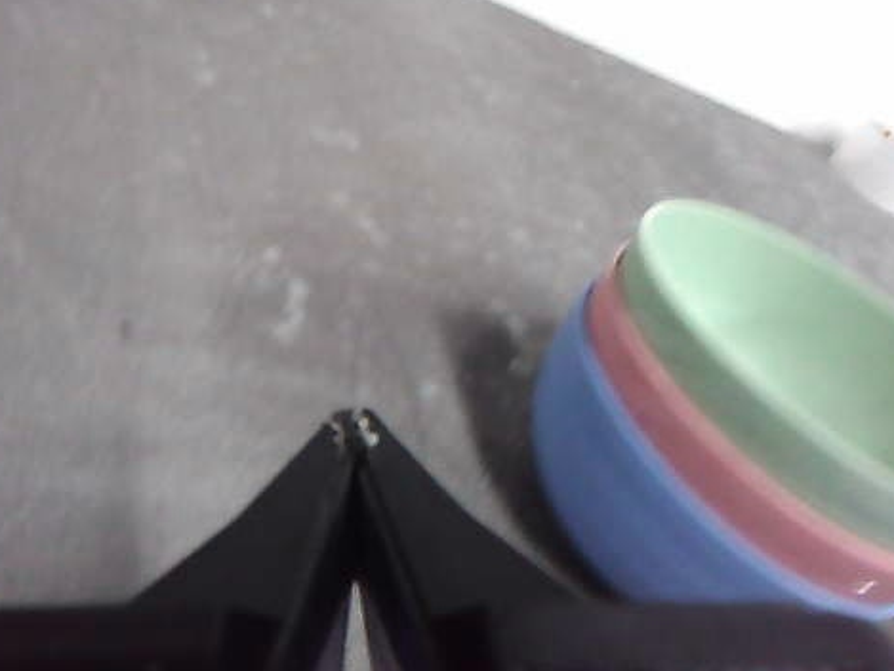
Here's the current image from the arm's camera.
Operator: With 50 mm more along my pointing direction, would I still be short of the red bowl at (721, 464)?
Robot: Yes
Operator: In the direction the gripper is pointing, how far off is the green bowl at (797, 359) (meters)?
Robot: 0.217 m
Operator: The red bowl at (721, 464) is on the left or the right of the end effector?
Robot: Right
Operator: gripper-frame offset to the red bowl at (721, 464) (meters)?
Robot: Right 0.108 m, down 0.072 m and forward 0.103 m
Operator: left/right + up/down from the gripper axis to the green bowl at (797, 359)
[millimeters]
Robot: Right 188 mm and down 95 mm
